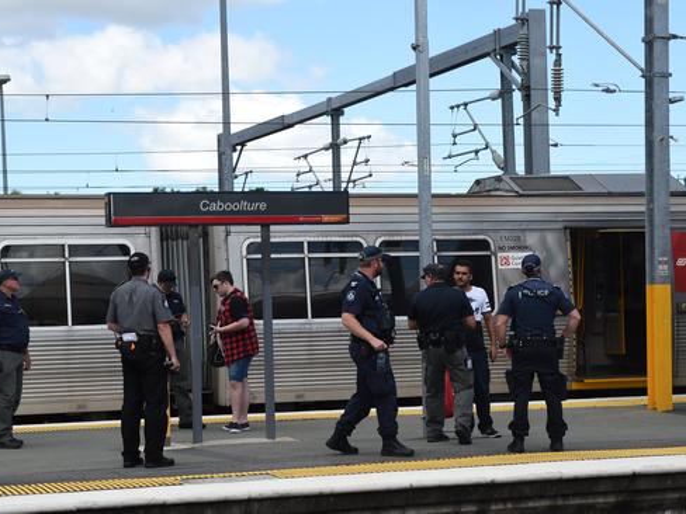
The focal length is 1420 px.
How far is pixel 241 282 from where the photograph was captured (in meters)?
17.2

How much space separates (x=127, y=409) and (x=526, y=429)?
3.25 meters

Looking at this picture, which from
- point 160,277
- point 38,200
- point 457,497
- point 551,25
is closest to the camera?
point 457,497

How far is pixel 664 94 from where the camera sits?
15.2 m

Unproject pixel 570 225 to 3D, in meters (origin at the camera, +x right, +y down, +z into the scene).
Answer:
(3.01, -0.42, 18.84)

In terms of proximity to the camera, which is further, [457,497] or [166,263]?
[166,263]

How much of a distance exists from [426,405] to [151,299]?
2735 mm

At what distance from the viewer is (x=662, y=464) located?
31.1 feet

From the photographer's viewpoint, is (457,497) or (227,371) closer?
(457,497)

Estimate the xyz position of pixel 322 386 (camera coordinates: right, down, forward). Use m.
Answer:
(-0.25, 1.61, 17.51)

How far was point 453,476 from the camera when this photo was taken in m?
8.93

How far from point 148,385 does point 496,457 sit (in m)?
2.78

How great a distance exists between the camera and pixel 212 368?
17.4 meters

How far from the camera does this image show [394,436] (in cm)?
1144

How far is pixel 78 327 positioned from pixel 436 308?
6016 mm

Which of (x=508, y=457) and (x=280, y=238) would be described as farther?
(x=280, y=238)

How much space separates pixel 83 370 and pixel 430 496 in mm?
8583

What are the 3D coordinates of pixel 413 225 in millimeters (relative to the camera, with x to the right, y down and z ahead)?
(910, -406, 18172)

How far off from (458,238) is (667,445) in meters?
6.67

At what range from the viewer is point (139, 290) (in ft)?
37.1

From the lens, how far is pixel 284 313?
17366 mm

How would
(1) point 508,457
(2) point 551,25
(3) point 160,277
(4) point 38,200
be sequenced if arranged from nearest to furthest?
(1) point 508,457 → (3) point 160,277 → (4) point 38,200 → (2) point 551,25

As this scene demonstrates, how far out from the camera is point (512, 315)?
460 inches
